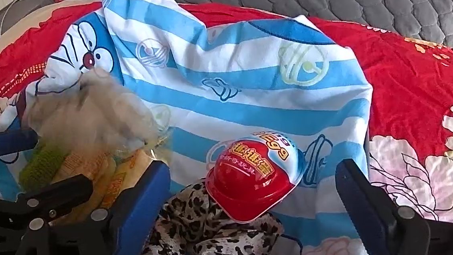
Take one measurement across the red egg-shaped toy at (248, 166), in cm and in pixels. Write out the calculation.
Actual span ≈ 4.4 cm
Edge pixels: (228, 145), (280, 201)
Span in pixels = √((280 − 228)² + (201 − 145)²) = 76 px
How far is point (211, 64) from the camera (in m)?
0.20
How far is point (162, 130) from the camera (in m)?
0.20
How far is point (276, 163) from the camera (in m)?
0.13
